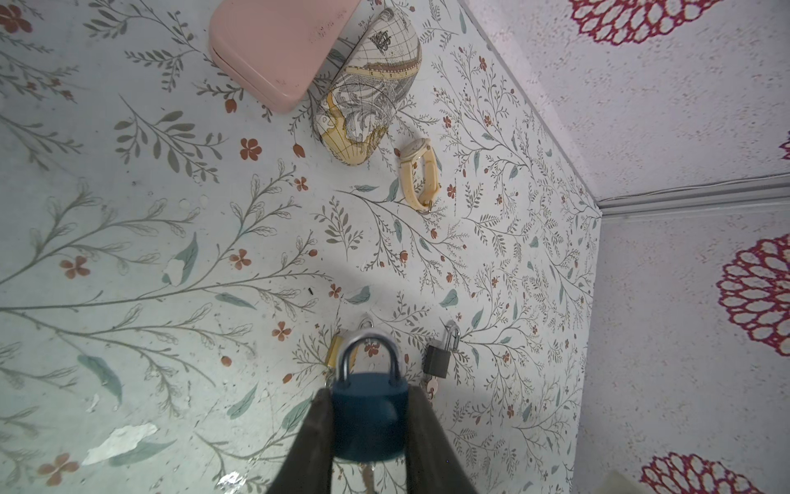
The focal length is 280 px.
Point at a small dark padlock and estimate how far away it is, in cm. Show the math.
Location: (368, 395)
Endpoints: (331, 395), (407, 395)
Apparent size = 407 − 331 = 76 px
Actual size ≈ 2.4 cm
Depth = focal length × actual size ÷ apparent size = 280 × 2.4 ÷ 76 = 8.8 cm
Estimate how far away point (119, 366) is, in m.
0.168
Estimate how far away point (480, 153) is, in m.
0.386
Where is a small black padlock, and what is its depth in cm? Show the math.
Location: (437, 355)
Endpoints: (431, 374), (454, 320)
Apparent size = √((454 − 431)² + (374 − 320)²) = 59 px
Actual size ≈ 6.7 cm
Depth = focal length × actual size ÷ apparent size = 280 × 6.7 ÷ 59 = 31.8 cm
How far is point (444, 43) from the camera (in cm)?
35.1
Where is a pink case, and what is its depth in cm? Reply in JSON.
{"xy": [273, 38], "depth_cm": 19.7}
